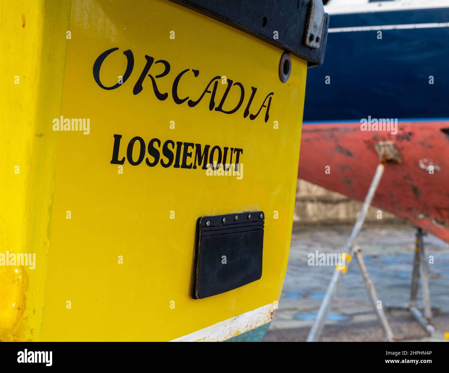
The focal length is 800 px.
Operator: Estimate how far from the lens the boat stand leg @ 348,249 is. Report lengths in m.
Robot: Approximately 5.052 metres.
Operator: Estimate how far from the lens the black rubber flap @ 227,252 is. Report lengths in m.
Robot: Approximately 2.536 metres.
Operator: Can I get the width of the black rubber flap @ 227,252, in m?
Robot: Approximately 0.241 metres.
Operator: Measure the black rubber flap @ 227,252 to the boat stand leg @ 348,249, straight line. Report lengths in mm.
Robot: Approximately 2639 millimetres.
